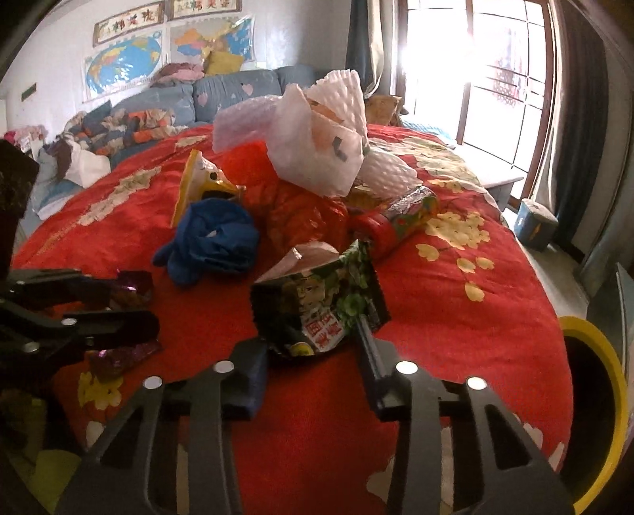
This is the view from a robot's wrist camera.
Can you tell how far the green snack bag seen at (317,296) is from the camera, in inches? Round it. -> About 4 inches
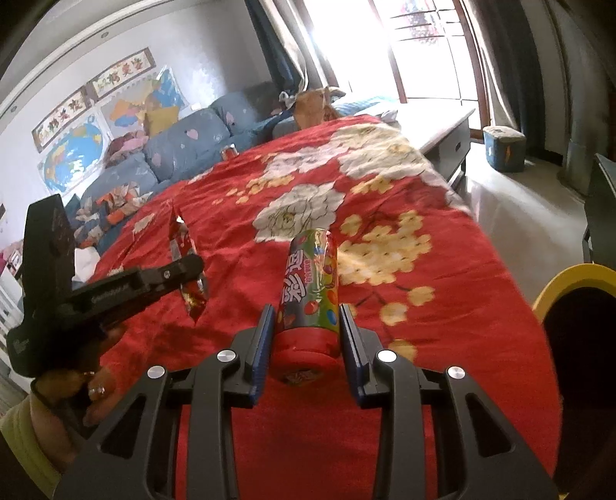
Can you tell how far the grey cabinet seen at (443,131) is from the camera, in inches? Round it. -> About 29 inches
